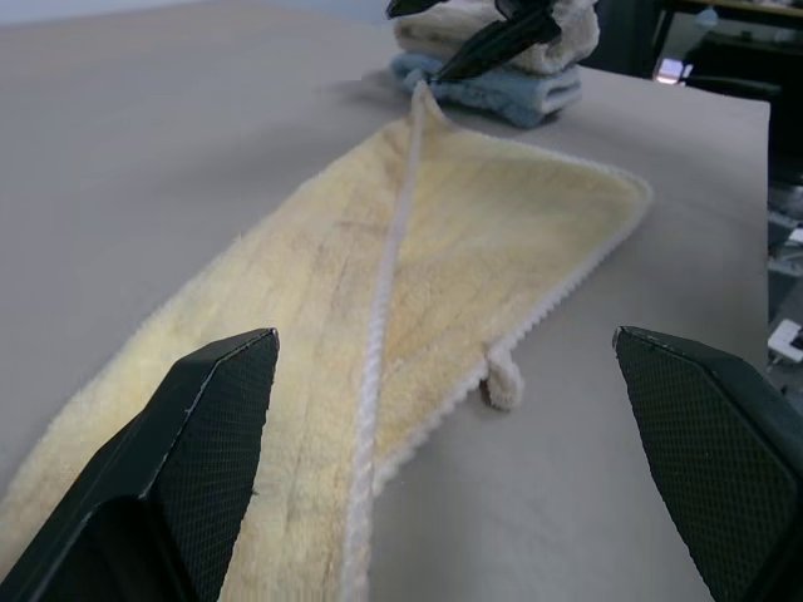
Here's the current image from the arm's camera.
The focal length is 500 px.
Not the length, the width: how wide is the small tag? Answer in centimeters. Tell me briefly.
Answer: Around 1.3 cm across.
